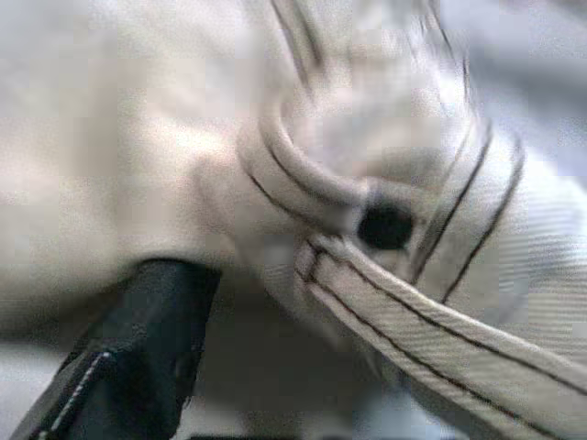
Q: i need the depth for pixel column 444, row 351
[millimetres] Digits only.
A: 62
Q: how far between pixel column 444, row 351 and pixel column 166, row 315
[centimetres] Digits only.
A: 4.7
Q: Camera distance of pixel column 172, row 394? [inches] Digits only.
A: 2.6
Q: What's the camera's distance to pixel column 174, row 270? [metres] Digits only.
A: 0.071
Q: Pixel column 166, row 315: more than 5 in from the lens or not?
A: No.
